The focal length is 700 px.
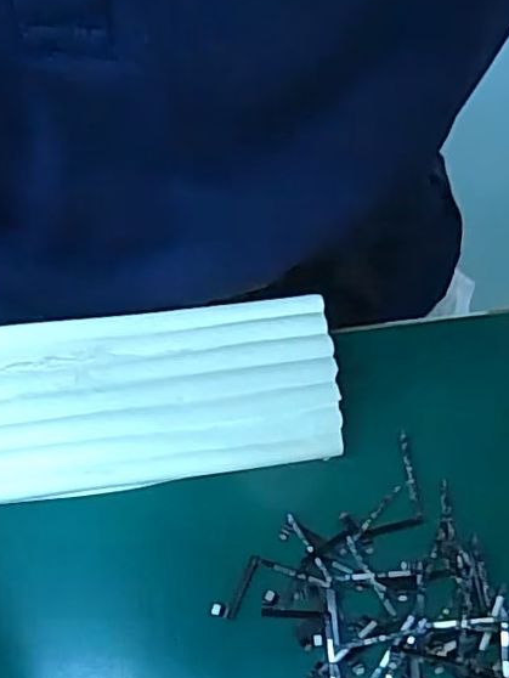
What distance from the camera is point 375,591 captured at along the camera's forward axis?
291mm

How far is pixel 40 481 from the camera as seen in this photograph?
0.299 metres

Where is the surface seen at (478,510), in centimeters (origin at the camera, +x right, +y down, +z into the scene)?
(10.2, 8.0, 31.2)

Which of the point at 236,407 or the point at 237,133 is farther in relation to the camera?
the point at 236,407

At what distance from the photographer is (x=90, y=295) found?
366mm

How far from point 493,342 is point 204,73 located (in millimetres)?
186

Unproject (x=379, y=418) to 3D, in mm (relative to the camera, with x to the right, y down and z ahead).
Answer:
(60, 41, 334)

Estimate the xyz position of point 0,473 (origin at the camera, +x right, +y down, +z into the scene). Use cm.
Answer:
(-10.9, 6.0, 29.8)

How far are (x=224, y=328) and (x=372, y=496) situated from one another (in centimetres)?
10.4

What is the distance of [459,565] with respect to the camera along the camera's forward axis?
297 mm

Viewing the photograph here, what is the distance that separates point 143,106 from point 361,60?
0.073 meters

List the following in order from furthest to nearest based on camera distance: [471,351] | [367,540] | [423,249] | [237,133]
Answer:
[423,249], [471,351], [367,540], [237,133]

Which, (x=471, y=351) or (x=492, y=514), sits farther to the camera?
(x=471, y=351)

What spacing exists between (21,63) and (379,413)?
19.8 centimetres

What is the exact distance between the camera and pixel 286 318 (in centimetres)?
34.0

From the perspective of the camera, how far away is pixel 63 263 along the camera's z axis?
0.344m

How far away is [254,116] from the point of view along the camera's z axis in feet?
0.877

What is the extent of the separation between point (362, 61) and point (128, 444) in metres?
0.169

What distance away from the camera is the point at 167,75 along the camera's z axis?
0.839 ft

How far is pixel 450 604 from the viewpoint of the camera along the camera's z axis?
0.290 meters

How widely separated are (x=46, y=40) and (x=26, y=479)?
6.36 inches

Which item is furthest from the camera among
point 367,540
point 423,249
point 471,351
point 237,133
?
point 423,249

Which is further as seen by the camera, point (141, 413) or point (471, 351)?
point (471, 351)
